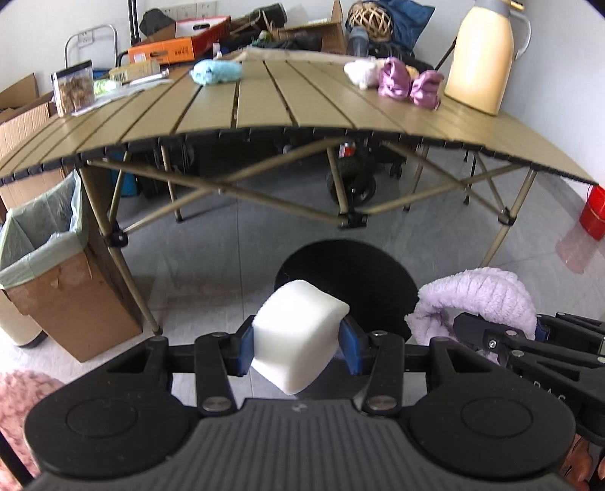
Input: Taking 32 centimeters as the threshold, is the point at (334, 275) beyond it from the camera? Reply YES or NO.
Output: YES
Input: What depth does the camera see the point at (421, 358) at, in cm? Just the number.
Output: 9.1
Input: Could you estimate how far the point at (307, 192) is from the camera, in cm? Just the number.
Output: 106.2
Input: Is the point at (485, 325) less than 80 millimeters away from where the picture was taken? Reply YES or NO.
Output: NO
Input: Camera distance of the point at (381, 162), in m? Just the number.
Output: 1.135
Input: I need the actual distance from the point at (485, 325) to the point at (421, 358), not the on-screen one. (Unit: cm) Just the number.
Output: 8.1
